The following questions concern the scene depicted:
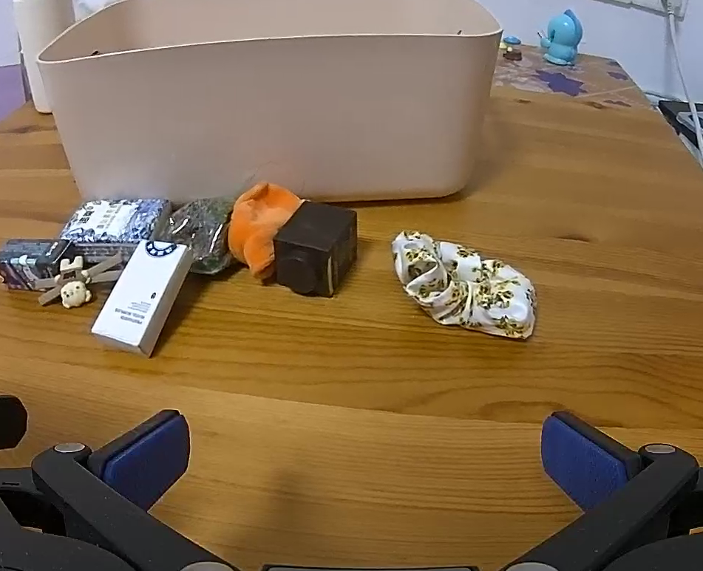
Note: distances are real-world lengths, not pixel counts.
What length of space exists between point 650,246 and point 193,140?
11.96 inches

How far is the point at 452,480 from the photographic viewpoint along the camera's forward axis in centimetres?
21.2

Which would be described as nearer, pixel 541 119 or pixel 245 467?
pixel 245 467

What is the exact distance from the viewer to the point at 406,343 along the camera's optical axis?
0.889 feet

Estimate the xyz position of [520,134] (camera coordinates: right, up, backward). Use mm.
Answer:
(149, 134, -460)

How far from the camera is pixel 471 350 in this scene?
10.52 inches

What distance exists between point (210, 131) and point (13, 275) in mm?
150

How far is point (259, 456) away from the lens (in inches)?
8.72

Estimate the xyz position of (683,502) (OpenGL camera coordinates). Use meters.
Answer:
(0.055, -0.037, -0.076)

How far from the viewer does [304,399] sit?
0.245 metres

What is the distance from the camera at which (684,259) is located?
326 millimetres

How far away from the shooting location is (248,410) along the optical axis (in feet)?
0.786

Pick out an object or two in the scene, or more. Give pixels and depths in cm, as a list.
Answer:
- dark brown cube (318,250): 27.8 cm
- beige plastic bin (266,117): 30.7 cm
- floral scrunchie (466,284): 27.2 cm
- blue figurine (562,36): 60.2 cm
- orange cloth (262,224): 29.6 cm
- white box (144,298): 26.4 cm

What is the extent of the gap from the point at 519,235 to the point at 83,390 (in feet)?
0.888

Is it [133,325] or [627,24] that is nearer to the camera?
[133,325]

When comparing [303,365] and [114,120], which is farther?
[114,120]

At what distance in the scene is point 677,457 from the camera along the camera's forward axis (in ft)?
0.267

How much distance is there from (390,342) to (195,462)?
111mm
